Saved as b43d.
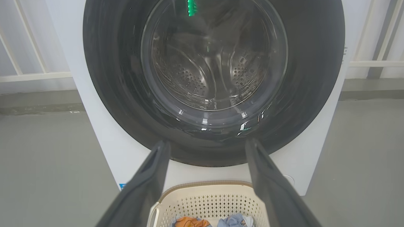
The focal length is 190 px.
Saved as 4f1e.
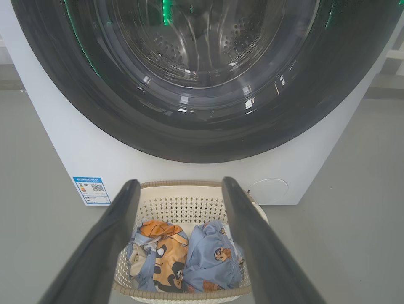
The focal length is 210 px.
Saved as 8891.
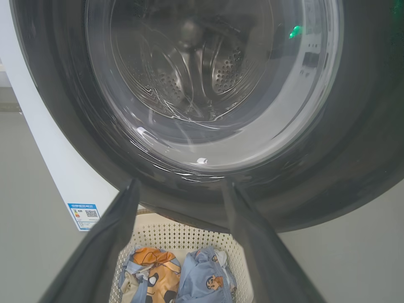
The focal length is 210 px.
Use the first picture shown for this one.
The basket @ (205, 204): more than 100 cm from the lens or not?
No.
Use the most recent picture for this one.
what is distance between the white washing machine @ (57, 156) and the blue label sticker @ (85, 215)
18.5 cm.
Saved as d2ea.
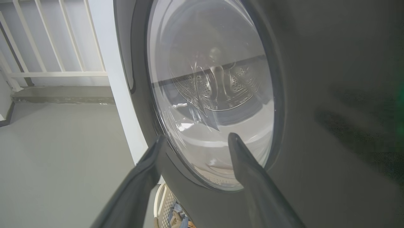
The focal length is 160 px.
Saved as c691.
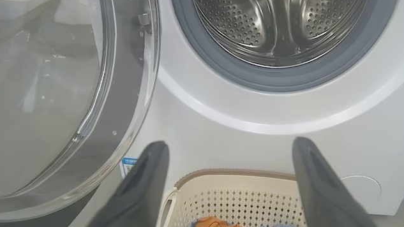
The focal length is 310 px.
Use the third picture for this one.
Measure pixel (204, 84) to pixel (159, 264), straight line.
39.2 cm.
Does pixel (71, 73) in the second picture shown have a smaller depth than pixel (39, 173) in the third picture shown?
Yes.
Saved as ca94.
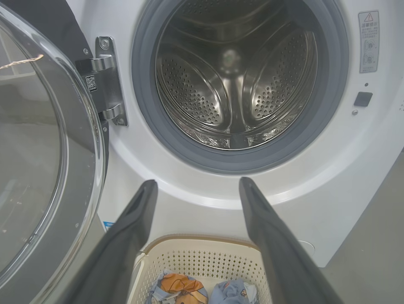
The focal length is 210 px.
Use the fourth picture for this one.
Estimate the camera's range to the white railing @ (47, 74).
115.1 cm.
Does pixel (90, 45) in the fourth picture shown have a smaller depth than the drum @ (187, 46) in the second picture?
No.
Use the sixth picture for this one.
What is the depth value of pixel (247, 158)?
40.6 cm.
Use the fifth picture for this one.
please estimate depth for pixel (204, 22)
49.6 cm.
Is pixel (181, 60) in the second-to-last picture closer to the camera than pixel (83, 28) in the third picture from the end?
Yes.
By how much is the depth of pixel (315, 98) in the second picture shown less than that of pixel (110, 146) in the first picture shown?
16.9 cm.
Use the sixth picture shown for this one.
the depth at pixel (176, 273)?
51.1 cm.
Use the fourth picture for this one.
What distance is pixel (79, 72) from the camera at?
117.7 cm.
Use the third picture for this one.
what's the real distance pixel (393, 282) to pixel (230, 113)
58.8 cm.
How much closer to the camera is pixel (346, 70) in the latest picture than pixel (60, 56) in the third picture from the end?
81.6 cm.
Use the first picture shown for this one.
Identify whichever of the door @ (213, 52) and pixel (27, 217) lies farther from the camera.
Pixel (27, 217).
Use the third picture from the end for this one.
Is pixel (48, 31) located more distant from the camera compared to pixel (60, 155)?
Yes.
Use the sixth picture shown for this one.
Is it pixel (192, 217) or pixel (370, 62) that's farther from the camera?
Pixel (192, 217).
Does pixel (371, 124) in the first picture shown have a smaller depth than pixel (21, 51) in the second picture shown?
No.
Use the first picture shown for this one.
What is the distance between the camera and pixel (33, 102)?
120.1 cm.
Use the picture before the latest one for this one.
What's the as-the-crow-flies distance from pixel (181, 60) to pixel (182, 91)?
5.7 cm.
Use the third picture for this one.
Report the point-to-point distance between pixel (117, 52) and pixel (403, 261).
85.3 cm.
